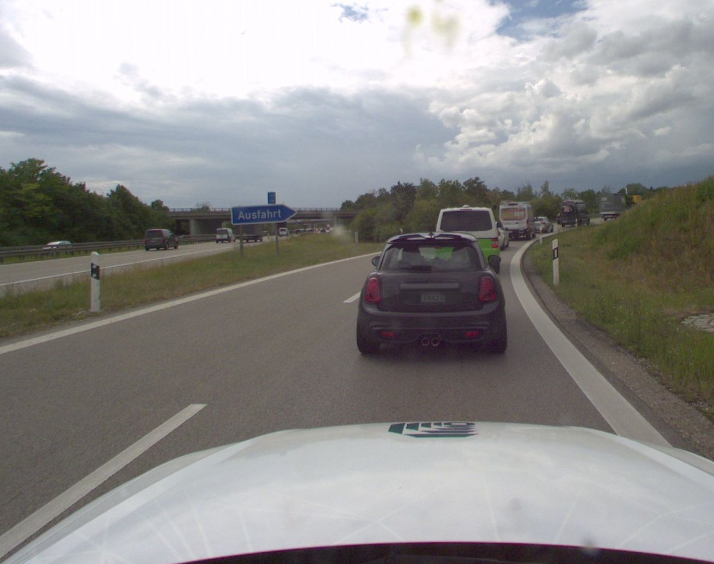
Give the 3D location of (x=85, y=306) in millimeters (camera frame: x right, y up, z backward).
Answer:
(-5204, -402, -11280)

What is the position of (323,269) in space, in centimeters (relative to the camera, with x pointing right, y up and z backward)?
(-100, 45, -1792)

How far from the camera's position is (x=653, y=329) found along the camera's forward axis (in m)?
6.92

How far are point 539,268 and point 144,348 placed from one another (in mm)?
11110

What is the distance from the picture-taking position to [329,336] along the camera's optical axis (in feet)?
24.4

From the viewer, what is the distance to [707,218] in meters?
14.1

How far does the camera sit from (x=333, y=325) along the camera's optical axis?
821 centimetres

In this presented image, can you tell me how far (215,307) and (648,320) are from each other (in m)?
7.47

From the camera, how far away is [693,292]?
9.66 m

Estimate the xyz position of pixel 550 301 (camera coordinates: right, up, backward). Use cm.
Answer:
(381, -39, -1001)

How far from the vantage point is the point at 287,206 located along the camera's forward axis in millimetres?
29012

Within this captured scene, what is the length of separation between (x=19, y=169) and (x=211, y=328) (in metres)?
80.8

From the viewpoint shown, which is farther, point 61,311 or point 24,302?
point 24,302

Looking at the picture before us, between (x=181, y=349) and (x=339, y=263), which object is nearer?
(x=181, y=349)

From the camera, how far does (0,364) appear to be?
6742mm

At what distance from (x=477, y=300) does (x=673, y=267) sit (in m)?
10.0

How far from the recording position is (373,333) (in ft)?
19.6

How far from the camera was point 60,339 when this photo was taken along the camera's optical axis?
802 cm

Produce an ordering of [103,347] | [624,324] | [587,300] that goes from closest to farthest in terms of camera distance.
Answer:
[624,324] < [103,347] < [587,300]

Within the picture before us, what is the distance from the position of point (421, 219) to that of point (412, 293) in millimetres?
53896

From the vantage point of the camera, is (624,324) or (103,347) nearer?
(624,324)

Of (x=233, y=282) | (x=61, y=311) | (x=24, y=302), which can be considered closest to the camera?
(x=61, y=311)

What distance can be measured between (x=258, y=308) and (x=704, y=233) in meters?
12.2
